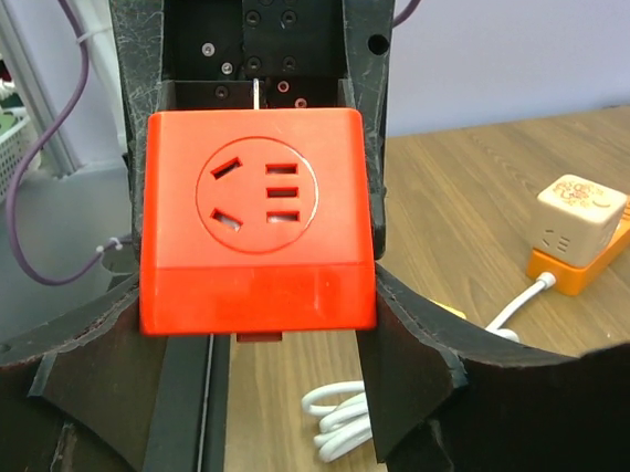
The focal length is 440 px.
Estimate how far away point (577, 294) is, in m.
0.398
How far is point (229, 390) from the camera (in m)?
0.373
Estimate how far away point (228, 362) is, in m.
0.402
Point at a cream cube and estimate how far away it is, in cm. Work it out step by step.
Pixel: (577, 214)
Edge pixels: (558, 259), (589, 180)
Apparent span = sqrt((589 - 558)**2 + (259 - 180)**2) = 85 px
Actual span ~ 7.7 cm
Distance from the camera = focal length * actual span / apparent span = 440 * 7.7 / 85 = 39.9 cm
